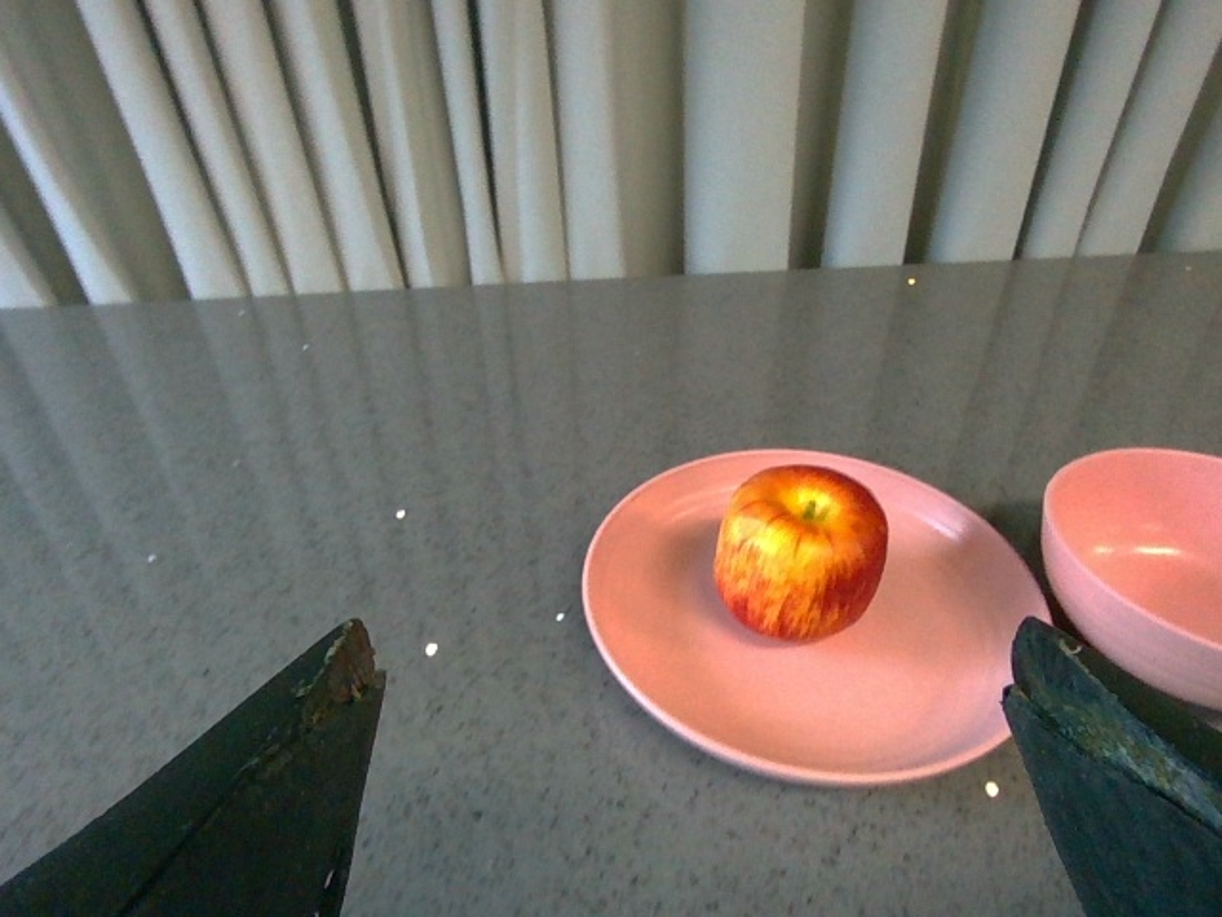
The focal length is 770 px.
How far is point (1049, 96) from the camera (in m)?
0.61
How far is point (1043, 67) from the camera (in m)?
0.59
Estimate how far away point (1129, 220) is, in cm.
68.2
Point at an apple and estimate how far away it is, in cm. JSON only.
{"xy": [800, 549], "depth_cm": 29.0}
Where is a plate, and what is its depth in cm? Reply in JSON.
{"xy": [860, 709], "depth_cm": 30.1}
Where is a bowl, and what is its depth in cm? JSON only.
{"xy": [1142, 564], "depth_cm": 35.9}
